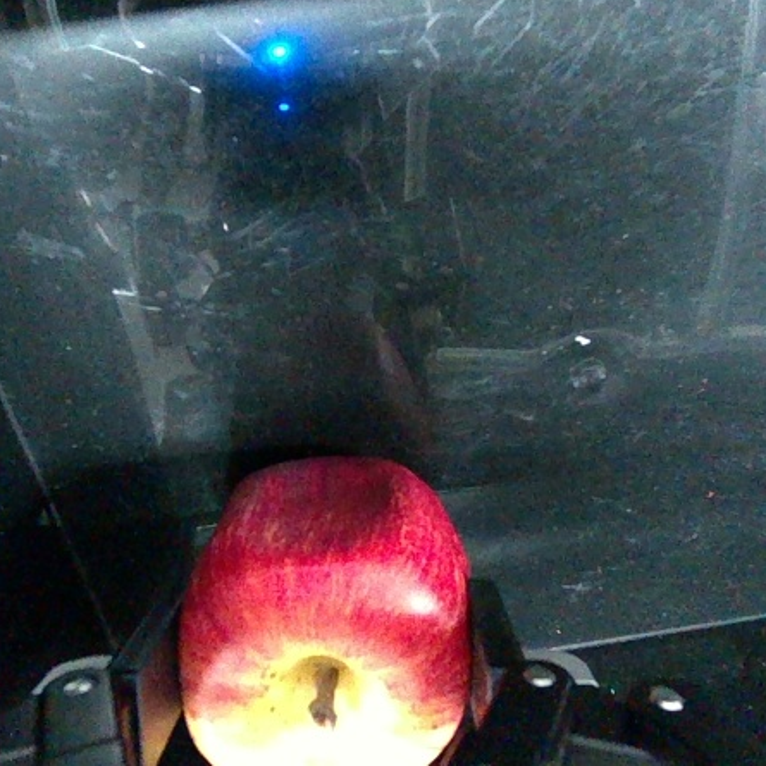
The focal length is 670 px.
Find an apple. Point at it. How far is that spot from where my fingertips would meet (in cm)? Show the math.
Where the fingertips would meet: at (330, 612), depth ~ 16.4 cm
Apple: at (326, 615), depth ~ 12.6 cm
Ahead = object depth - fingertip depth = 12.6 - 16.4 = -3.8 cm
Right of the fingertips ~ 0.2 cm
Down from the fingertips ~ -1.4 cm
Total distance = sqrt(ahead**2 + right**2 + down**2) = sqrt((-3.8)**2 + 0.2**2 + (-1.4)**2) = 4.1 cm
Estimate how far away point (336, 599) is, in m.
0.127
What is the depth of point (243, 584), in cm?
12.8
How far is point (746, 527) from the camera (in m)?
0.212
